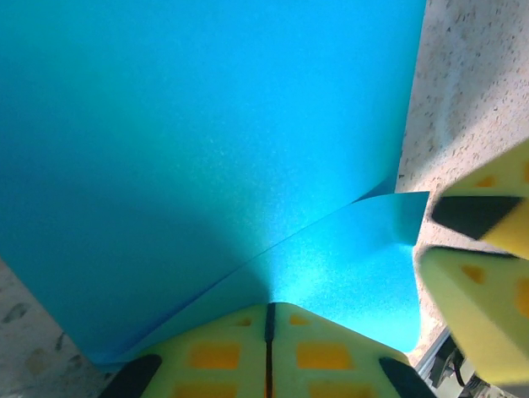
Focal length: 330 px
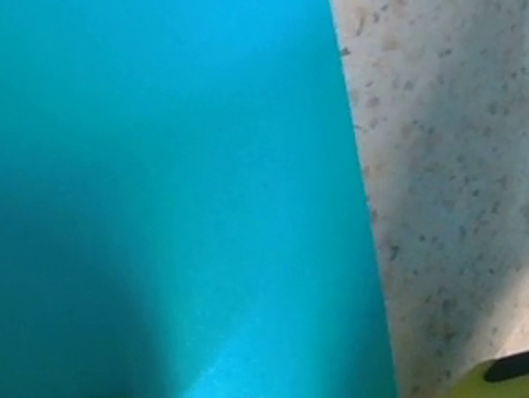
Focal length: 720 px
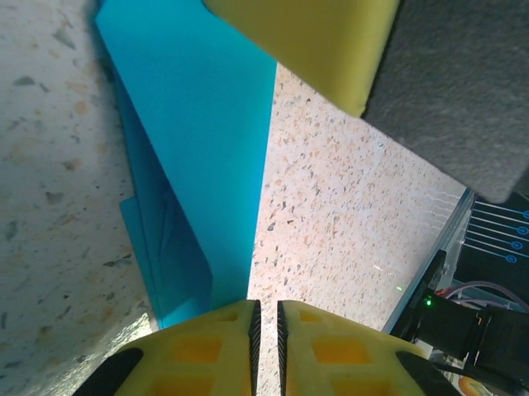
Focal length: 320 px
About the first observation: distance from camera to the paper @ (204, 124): 5.8 cm
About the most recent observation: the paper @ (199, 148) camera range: 8.3 cm
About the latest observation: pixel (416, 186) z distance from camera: 26.8 cm
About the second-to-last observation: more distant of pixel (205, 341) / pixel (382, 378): pixel (382, 378)
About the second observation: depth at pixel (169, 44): 8.7 cm
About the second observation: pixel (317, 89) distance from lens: 11.1 cm
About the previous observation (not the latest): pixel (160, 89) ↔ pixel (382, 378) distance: 8.3 cm
